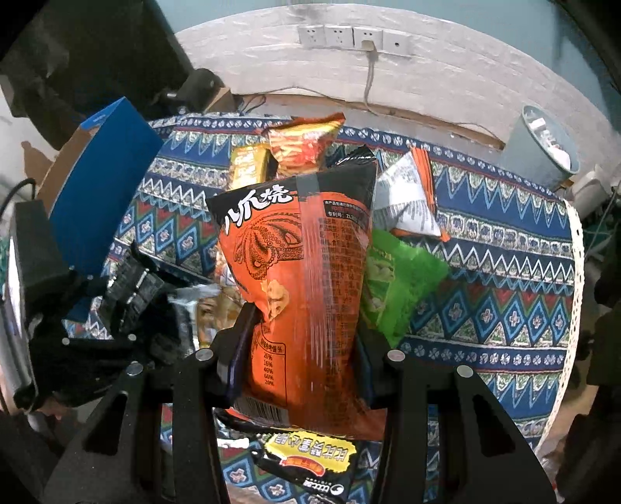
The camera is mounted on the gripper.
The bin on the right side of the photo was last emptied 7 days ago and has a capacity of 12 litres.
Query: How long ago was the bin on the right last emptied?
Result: 7 days ago
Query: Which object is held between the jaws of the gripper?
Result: A large orange and black snack bag is held between the jaws of the gripper.
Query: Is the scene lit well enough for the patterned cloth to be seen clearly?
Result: Yes, the scene is lit well enough for the pattern of the cloth to be seen clearly.
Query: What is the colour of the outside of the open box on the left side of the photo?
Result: The outside of the box is blue.
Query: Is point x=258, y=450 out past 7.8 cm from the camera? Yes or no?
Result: Yes.
